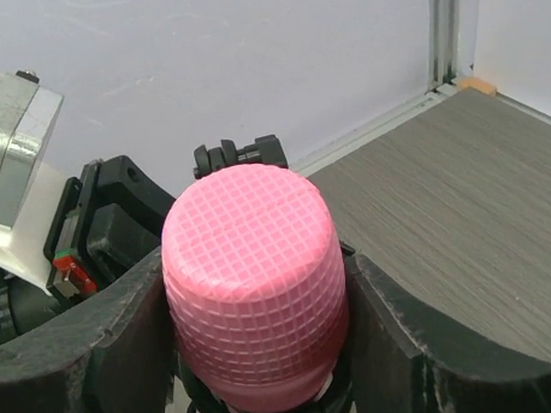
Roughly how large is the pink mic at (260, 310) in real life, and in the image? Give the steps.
Actual size: about 6.3 cm
Edge pixels: (233, 166), (280, 412)
Size in the image = sqrt((280 - 233)^2 + (412 - 166)^2) = 250 px
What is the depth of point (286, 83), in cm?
67.9
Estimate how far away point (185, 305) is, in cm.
11.2
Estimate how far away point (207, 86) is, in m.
0.621
